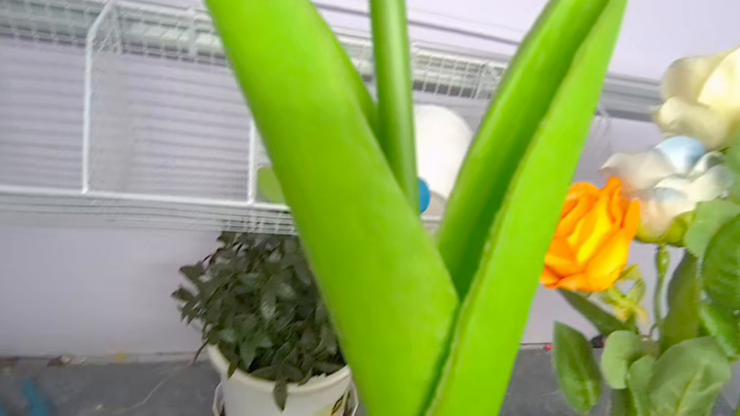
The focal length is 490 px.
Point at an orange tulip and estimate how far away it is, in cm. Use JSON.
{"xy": [588, 257], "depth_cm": 28.0}
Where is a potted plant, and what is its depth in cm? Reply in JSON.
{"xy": [251, 297], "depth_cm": 47.1}
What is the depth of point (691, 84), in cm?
27.8
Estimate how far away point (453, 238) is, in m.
0.08
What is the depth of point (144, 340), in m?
0.63
